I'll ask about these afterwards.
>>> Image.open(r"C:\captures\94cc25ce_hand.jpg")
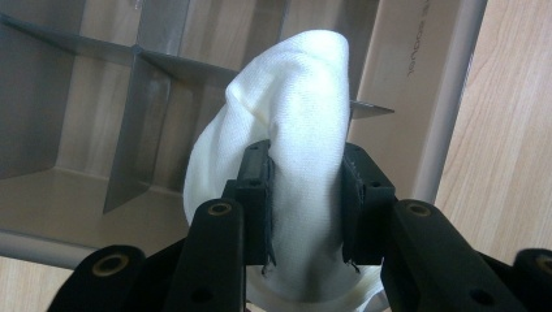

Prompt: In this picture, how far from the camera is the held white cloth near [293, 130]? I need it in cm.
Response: roughly 9.0 cm

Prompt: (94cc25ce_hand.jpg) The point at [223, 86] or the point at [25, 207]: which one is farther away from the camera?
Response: the point at [223, 86]

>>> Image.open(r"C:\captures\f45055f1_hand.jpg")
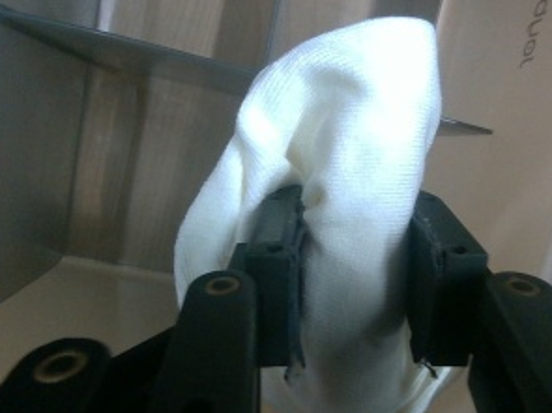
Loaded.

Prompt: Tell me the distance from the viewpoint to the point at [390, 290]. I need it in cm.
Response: roughly 8.7 cm

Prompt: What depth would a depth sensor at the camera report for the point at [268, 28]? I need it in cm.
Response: roughly 14.0 cm

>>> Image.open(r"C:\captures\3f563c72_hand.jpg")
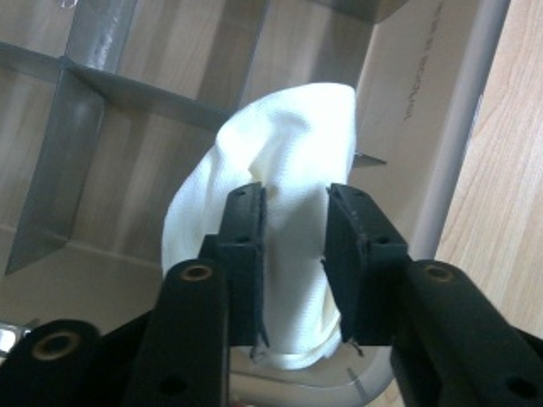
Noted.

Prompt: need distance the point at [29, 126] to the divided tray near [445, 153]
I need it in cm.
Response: roughly 17.2 cm

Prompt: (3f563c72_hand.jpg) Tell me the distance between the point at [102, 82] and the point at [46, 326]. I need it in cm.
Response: roughly 10.0 cm

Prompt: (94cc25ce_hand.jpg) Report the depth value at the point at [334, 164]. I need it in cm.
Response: roughly 9.0 cm

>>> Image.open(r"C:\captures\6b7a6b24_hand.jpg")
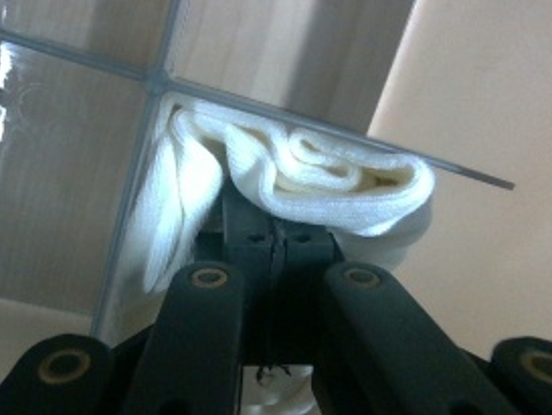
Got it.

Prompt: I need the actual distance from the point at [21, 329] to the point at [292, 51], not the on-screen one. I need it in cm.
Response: roughly 10.2 cm

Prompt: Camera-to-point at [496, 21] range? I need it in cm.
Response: roughly 8.8 cm

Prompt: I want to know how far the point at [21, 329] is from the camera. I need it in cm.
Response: roughly 11.1 cm

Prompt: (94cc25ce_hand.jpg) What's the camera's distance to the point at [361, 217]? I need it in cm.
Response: roughly 7.7 cm

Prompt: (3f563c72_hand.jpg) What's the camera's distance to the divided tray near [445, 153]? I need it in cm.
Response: roughly 11.0 cm

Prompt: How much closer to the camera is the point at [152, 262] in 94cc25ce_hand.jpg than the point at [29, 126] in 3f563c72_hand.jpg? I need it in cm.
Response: 10.0 cm

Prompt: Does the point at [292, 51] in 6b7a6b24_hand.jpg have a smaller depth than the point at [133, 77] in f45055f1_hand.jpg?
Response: yes

